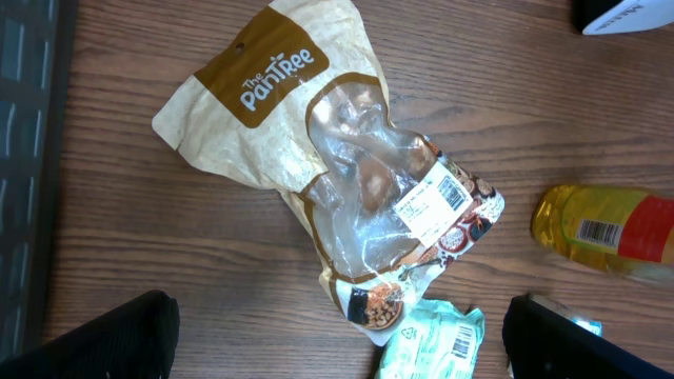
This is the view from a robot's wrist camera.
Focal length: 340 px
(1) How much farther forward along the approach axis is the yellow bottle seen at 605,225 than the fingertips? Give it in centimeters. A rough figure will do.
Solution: The remaining forward travel before the fingers are even with the yellow bottle seen at 605,225 is 12 centimeters.
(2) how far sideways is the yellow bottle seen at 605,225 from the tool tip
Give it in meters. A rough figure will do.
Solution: Lining my fingers up with the yellow bottle seen at 605,225 takes a sideways move of 0.18 meters right.
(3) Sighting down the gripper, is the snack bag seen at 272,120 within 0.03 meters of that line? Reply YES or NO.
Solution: NO
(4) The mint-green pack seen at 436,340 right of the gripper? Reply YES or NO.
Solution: YES
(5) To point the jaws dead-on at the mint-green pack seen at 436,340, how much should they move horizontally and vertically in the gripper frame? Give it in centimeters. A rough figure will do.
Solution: In the tool frame, pointing the fingers straight at the mint-green pack seen at 436,340 calls for a shift of 8 centimeters right and 14 centimeters down.
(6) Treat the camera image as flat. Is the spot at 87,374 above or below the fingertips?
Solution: In the camera image, the spot at 87,374 is below the fingertips.
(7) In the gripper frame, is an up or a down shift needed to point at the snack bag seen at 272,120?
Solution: For pointing at the snack bag seen at 272,120, the required vertical shift in the gripper's own frame is up.
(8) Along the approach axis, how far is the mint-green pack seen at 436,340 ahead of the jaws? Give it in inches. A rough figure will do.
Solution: The forward offset of the mint-green pack seen at 436,340 from the gripper's fingertips along the gripper's pointing direction is 4 inches.
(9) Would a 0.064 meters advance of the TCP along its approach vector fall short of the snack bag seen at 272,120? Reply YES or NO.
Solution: YES
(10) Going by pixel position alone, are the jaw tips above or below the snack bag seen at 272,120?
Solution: In the picture, the jaw tips are below the snack bag seen at 272,120.
